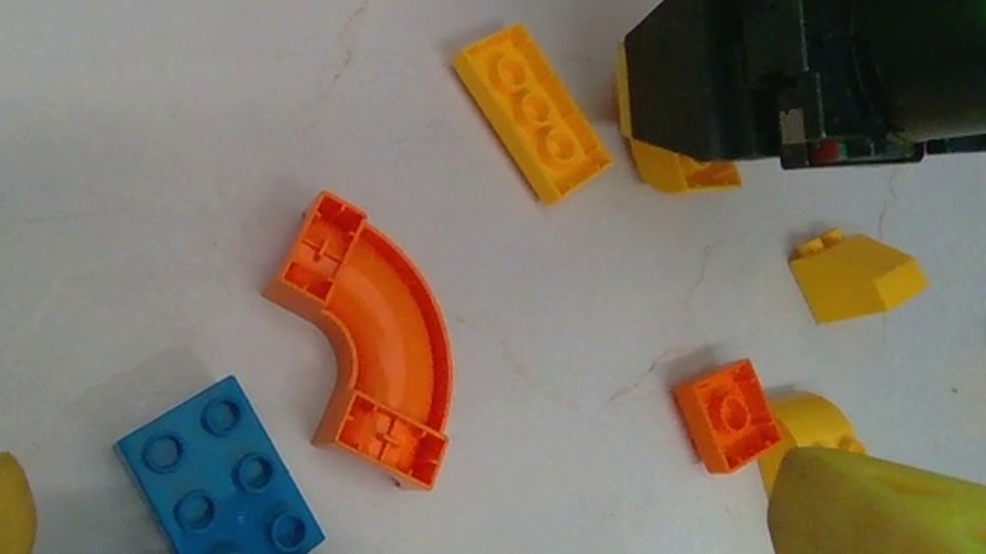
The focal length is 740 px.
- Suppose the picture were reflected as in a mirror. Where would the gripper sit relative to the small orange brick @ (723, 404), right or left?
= right
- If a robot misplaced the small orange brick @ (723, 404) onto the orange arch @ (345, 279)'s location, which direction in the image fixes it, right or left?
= right
